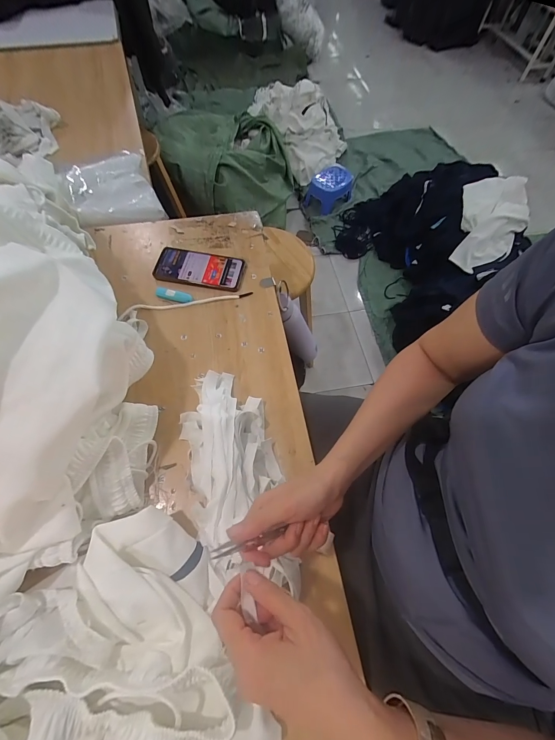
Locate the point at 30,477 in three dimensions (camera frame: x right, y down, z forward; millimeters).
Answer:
(-239, 104, 307)

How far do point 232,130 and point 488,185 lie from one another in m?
1.177

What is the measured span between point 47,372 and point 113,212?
0.503m

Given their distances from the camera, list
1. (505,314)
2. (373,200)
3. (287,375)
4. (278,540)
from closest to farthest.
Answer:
(505,314) < (278,540) < (287,375) < (373,200)

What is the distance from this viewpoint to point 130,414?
450 millimetres

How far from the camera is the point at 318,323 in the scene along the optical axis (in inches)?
59.31

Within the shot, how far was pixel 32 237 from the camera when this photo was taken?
1.361ft

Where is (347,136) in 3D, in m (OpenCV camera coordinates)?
(0.446, -1.475, 2.024)

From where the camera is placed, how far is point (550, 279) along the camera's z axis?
208 millimetres

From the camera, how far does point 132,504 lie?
41.2 centimetres

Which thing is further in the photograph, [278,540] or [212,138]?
[212,138]

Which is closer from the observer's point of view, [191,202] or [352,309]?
[191,202]

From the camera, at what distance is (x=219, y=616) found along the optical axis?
0.810 ft

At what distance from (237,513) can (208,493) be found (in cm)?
4.5

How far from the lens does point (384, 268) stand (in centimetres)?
162.3

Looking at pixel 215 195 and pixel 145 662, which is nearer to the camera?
pixel 145 662

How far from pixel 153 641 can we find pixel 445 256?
1.582 meters

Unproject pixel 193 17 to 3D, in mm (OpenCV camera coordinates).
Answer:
(-521, -2175, 1990)

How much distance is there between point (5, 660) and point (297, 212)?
191.7cm

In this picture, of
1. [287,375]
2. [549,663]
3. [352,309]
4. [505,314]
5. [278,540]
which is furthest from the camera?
[352,309]

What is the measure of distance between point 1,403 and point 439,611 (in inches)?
17.95

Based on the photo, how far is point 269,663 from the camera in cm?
22.1

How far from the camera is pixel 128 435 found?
44.6cm
